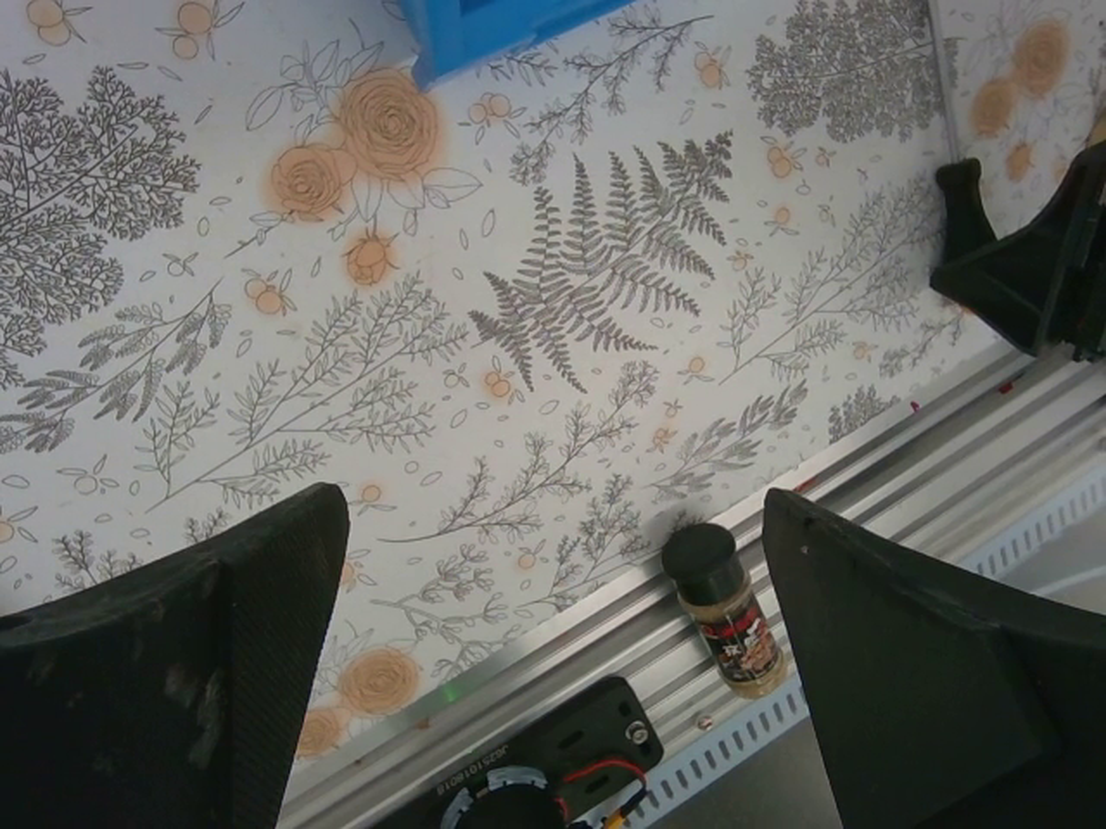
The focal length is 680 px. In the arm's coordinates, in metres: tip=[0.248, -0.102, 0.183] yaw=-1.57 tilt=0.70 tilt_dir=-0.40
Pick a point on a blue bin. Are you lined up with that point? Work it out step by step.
Blue bin: at (458, 33)
Spot straight below the gripper: (436, 371)
Offset right in the picture: about 0.002 m
Offset up in the picture: about 0.124 m
Picture right, in the arm's axes = (cos(yaw), sin(yaw)) = (cos(-1.57), sin(-1.57)) = (0.001, -1.000)
Picture up, in the arm's axes = (-sin(yaw), cos(yaw)) = (1.000, 0.001)
Move = offset right * picture right + offset up * picture up = 0.002 * (0.001, -1.000) + 0.124 * (1.000, 0.001) = (0.124, -0.002) m
New position = tip + move = (0.248, -0.102) + (0.124, -0.002) = (0.372, -0.104) m
Distance to move = sqrt(0.124^2 + (-0.002)^2) = 0.124 m
Lined up (within 0.02 m)? 0.124 >= 0.02, so no
